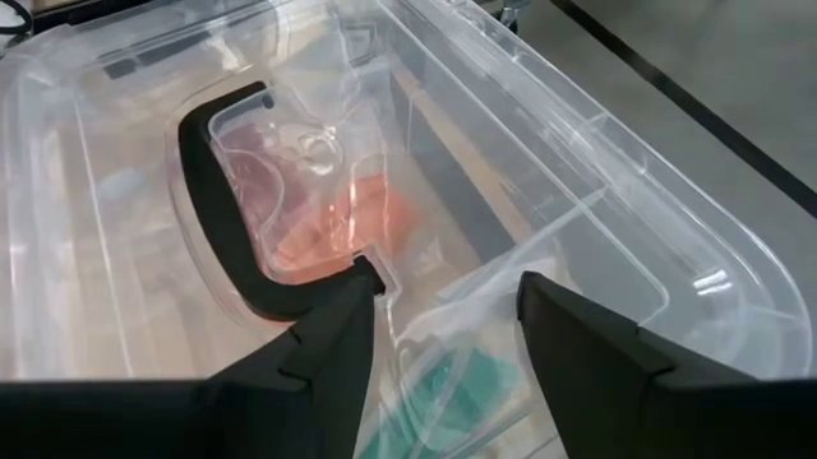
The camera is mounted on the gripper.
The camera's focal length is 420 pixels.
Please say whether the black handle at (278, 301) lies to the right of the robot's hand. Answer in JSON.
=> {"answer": false}
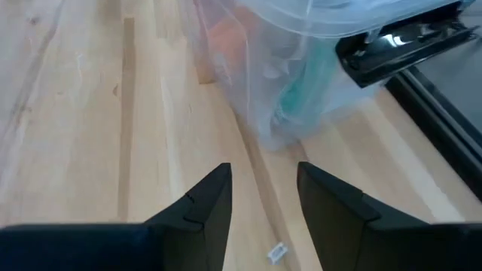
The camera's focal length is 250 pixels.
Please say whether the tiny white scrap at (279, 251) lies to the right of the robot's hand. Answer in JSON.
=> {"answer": true}
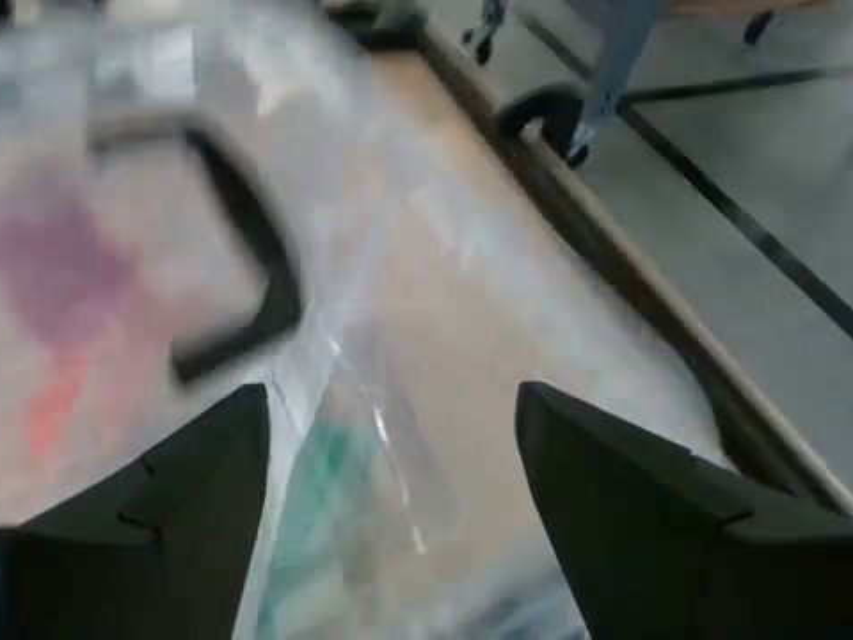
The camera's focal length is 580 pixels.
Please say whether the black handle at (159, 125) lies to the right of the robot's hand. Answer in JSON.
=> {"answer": false}
